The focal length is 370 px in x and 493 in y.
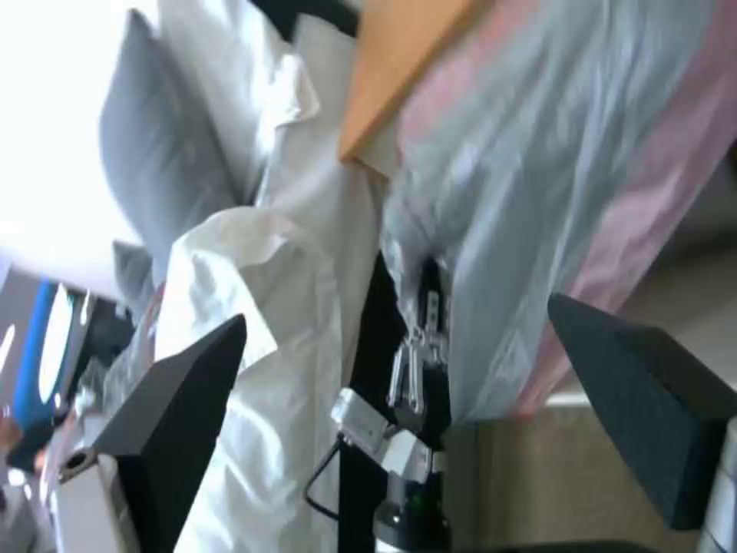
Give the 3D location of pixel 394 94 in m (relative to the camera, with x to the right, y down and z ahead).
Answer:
(0.031, -0.168, 0.457)

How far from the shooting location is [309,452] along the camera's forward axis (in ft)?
1.724

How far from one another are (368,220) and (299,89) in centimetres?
21.3

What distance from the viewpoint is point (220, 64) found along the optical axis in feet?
2.289

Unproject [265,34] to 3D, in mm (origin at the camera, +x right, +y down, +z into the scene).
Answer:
(-193, -341, 694)

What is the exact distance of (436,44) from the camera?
0.389 meters

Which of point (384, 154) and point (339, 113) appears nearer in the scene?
point (384, 154)

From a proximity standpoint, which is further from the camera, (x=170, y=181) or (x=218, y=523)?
(x=170, y=181)

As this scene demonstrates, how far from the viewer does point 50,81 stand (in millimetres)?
1103

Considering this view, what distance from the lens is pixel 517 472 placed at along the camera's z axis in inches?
28.42

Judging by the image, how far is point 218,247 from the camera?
0.451 meters

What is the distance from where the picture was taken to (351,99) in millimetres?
617

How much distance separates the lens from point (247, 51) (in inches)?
27.58

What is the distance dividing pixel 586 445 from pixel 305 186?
585 mm

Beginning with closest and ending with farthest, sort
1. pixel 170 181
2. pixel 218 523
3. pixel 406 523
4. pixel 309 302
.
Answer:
pixel 406 523
pixel 218 523
pixel 309 302
pixel 170 181

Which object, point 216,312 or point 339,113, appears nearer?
point 216,312

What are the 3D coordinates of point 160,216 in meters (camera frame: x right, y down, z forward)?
(-0.374, -0.082, 0.669)

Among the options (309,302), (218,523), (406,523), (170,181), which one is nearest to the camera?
(406,523)

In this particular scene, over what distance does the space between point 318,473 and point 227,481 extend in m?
0.120

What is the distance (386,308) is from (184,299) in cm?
33.9

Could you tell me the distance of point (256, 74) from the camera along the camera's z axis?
70.5 cm

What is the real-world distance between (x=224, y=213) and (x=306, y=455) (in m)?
0.273

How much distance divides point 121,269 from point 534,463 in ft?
4.129
